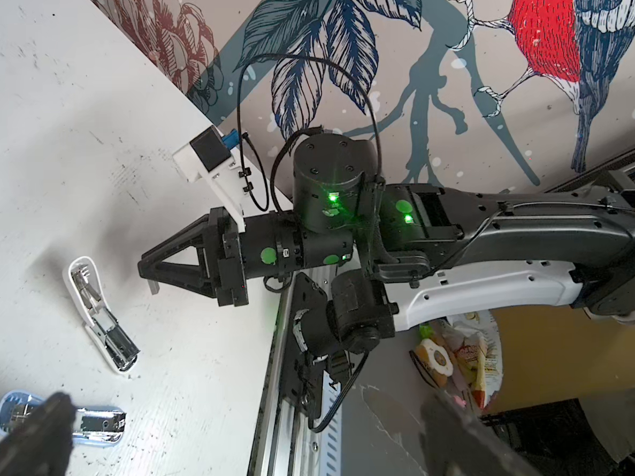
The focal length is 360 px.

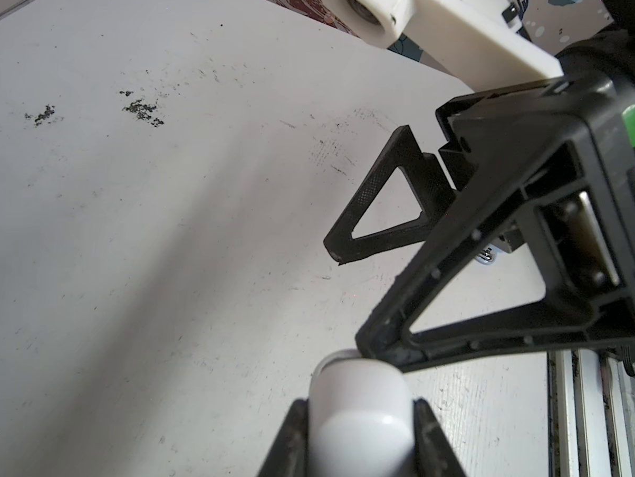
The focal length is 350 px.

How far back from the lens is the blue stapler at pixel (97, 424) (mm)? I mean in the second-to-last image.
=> roughly 279 millimetres
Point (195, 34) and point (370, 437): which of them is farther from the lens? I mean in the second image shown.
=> point (195, 34)
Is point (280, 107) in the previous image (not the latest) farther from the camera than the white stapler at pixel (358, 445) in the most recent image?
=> yes
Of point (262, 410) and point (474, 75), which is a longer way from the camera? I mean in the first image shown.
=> point (474, 75)
